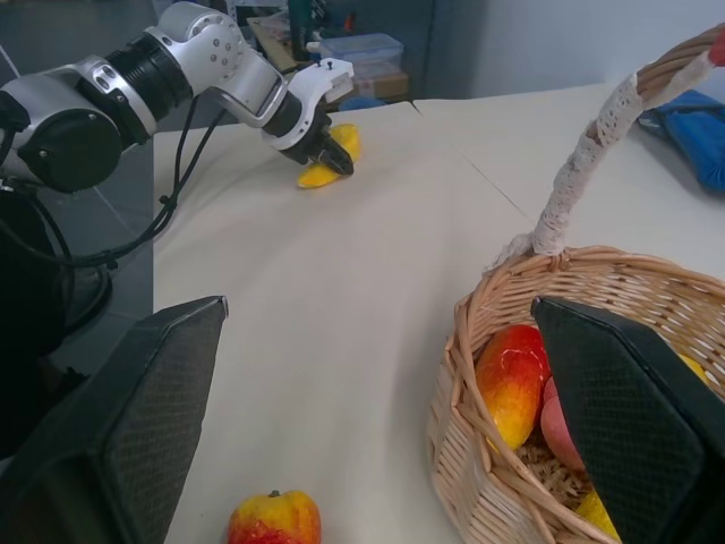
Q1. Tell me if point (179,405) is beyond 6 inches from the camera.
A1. No

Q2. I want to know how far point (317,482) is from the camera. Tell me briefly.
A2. Roughly 10.5 inches from the viewpoint.

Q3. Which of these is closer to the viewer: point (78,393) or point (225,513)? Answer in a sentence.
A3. That would be point (78,393).

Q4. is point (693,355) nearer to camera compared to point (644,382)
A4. No

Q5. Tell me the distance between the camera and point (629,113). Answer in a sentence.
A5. I'd estimate 7.9 inches.

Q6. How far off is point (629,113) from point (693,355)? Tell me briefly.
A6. Estimated: 7.3 inches.

